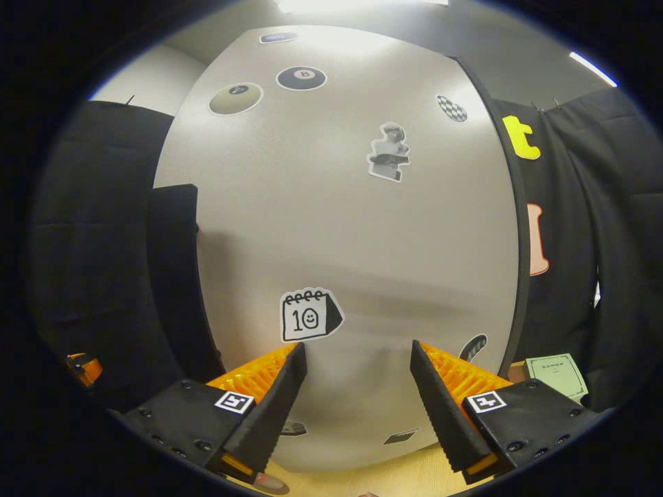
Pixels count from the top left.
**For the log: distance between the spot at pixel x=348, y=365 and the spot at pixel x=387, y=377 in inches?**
Approx. 1.6 in

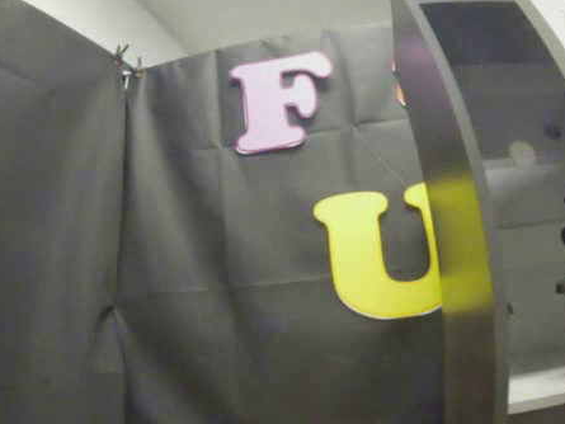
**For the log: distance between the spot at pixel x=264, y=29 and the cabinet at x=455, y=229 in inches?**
Approx. 123.6 in

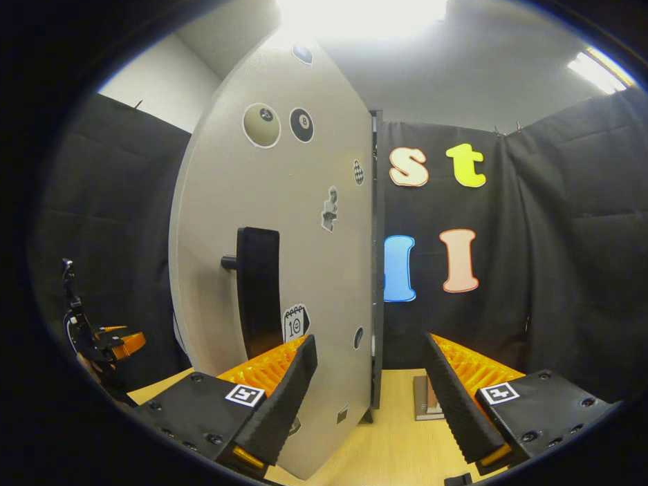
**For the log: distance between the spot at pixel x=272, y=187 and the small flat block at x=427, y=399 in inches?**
Approx. 27.1 in

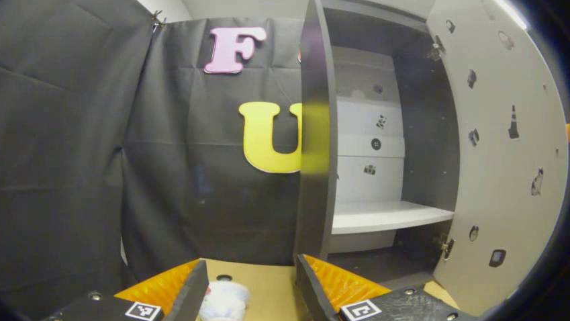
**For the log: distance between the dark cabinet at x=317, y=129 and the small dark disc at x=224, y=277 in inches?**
Approx. 27.2 in

